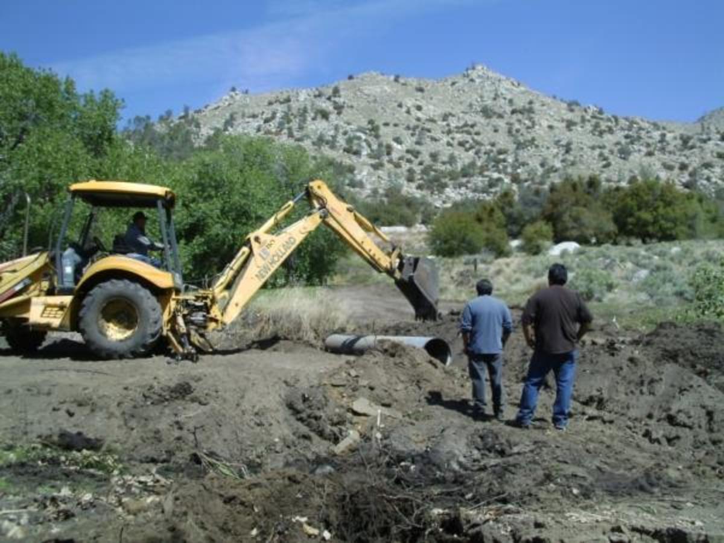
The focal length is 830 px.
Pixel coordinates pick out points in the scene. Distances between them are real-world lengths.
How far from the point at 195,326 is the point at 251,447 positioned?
3.87 m

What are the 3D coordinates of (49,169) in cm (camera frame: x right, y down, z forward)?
(-927, -301, 2467)

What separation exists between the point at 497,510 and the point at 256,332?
9.49m

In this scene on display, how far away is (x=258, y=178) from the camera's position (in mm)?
28438

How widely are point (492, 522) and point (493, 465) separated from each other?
5.97ft

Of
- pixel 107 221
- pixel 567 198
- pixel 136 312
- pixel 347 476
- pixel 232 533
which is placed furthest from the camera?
pixel 567 198

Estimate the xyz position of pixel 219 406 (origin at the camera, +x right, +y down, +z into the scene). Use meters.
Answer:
(-1.65, 1.56, 9.66)

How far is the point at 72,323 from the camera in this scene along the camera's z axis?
39.5ft

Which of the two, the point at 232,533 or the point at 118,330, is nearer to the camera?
the point at 232,533

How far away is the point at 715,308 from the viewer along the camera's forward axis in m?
20.4

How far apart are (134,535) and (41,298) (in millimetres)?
6946

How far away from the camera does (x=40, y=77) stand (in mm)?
27734

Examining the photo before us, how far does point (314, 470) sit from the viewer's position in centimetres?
830

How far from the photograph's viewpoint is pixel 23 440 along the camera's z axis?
27.7 ft

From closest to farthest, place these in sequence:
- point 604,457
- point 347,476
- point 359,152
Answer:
point 347,476, point 604,457, point 359,152

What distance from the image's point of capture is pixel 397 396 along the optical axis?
1112cm

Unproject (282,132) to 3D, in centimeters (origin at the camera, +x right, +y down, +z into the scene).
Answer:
(-734, -1286, 7694)

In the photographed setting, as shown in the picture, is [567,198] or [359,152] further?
[359,152]

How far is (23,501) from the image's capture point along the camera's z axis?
6.73 meters

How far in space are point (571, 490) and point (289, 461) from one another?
9.47ft

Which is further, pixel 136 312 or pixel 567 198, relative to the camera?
pixel 567 198

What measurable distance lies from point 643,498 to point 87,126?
25751 mm

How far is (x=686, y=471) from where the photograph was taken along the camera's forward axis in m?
8.77
